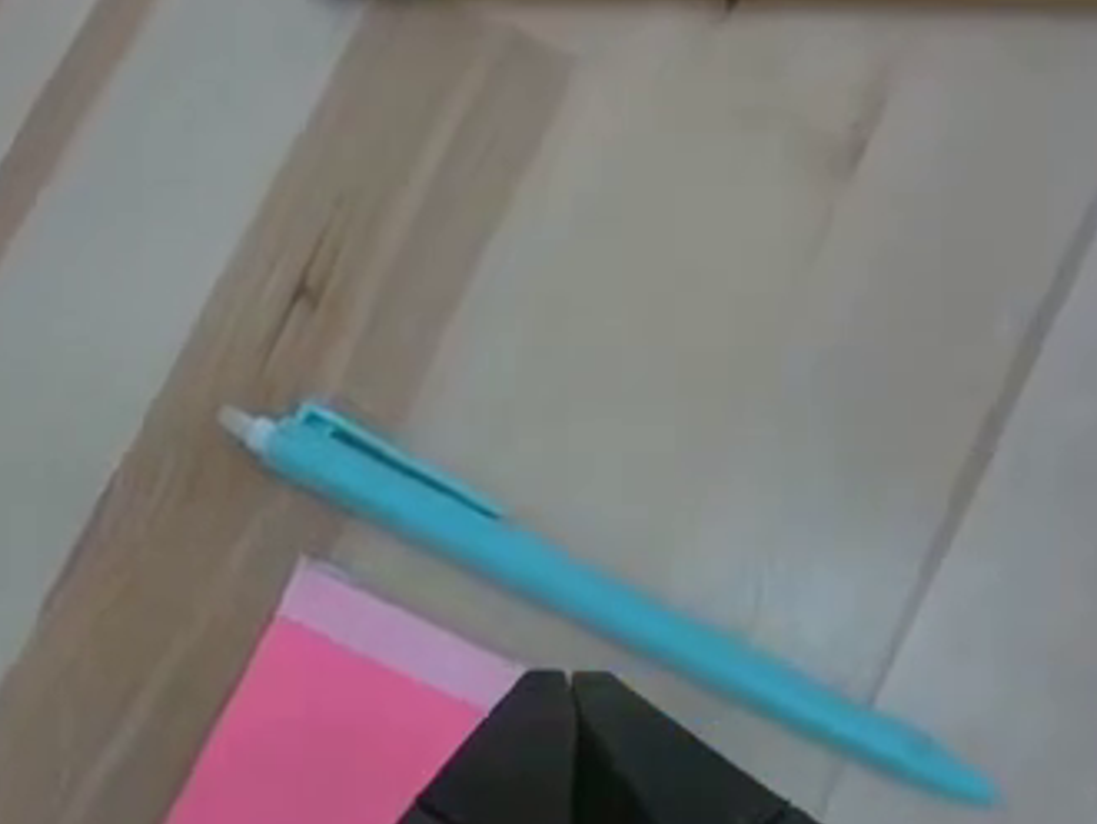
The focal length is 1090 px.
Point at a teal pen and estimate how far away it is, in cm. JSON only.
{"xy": [317, 450], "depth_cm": 18.0}
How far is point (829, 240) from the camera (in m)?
0.191
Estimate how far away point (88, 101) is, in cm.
18.9
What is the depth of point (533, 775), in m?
0.080
